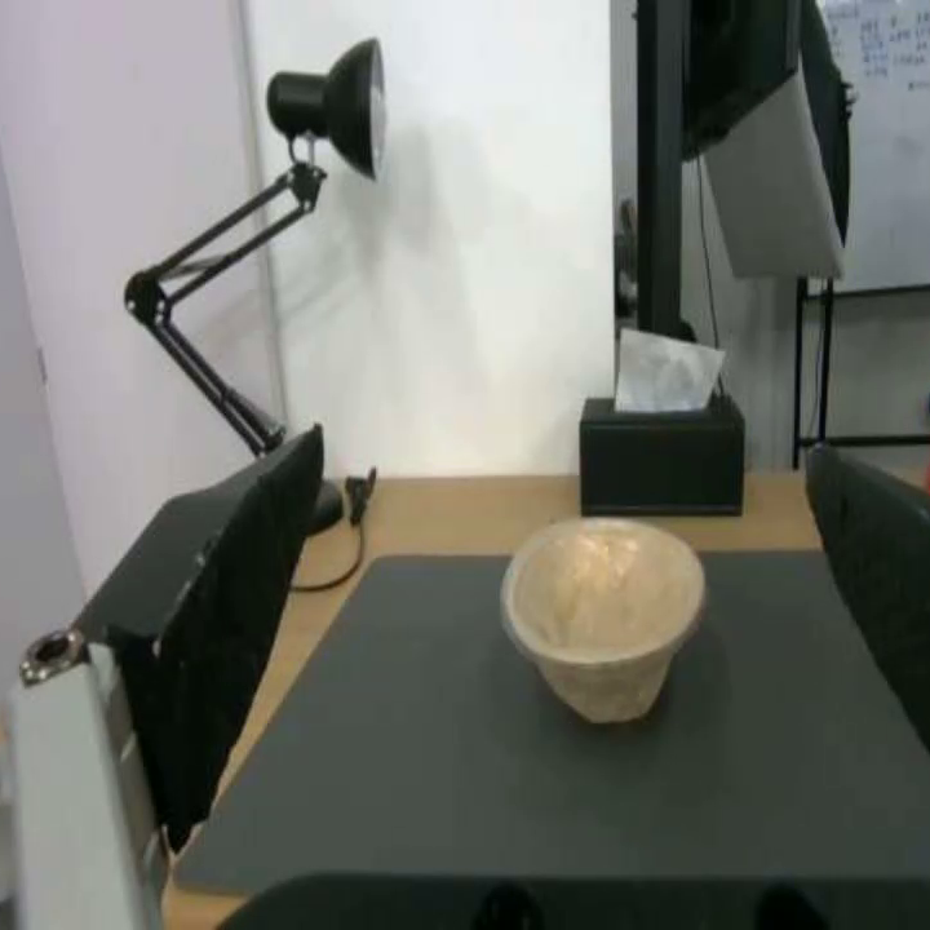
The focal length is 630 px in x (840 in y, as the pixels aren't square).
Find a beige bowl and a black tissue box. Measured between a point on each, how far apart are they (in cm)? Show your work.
Beige bowl: pixel (603, 596), depth ≈ 53.9 cm
Black tissue box: pixel (646, 463), depth ≈ 76.8 cm
Difference across the image ≈ 12.1 cm
Depth difference = 76.8 - 53.9 = 22.9 cm
Total distance = √(difference across the image² + depth difference²) = √(12.1² + 22.9²) = 25.9 cm
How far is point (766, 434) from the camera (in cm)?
300.8
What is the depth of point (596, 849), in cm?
37.0
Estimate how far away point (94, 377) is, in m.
1.011
